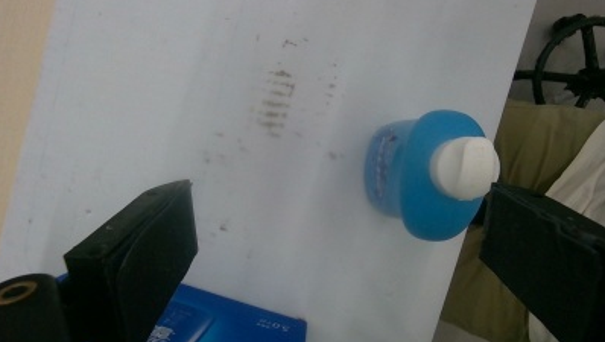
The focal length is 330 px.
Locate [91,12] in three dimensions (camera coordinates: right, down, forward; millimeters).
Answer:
(-232, -174, 362)

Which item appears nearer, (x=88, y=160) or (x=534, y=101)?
(x=88, y=160)

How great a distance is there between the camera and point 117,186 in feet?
1.212

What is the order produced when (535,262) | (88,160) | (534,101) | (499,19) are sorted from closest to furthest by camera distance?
(535,262)
(499,19)
(88,160)
(534,101)

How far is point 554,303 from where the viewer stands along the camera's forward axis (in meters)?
0.071

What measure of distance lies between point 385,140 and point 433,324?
229 mm

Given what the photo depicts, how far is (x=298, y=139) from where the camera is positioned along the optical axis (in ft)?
1.179

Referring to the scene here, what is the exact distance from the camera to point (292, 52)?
0.356m

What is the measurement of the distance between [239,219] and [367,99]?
19.1 cm

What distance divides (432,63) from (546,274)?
32.2 cm

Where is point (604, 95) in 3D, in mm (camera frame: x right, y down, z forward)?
(794, -200, 858)

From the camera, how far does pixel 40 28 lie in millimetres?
365

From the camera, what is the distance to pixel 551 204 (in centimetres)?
7.9

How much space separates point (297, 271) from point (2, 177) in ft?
1.156

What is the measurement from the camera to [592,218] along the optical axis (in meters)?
0.421

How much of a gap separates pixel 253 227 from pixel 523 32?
0.358 meters

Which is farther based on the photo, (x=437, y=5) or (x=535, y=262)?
(x=437, y=5)

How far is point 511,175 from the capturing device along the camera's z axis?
1.585 ft

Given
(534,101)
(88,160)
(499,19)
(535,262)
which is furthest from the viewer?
(534,101)

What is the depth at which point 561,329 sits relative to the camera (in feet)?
0.225

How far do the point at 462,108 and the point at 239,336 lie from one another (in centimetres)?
32.2

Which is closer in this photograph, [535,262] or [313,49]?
[535,262]

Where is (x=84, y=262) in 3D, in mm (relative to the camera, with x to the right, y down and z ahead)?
(-39, 16, 59)
